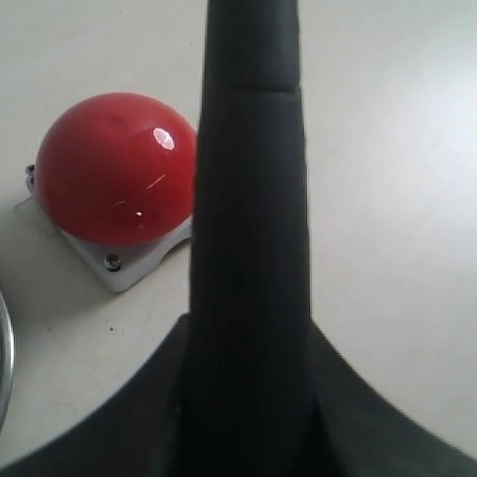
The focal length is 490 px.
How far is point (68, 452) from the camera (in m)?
0.061
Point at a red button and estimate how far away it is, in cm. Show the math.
Location: (116, 163)
Endpoints: (111, 245), (119, 94)
Size in pixels = sqrt((119 - 111)^2 + (245 - 94)^2) = 151 px
True size: about 7.7 cm
Depth = focal length * true size / size in pixels = 490 * 7.7 / 151 = 25.0 cm
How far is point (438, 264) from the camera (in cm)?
31.3
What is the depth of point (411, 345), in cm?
28.2
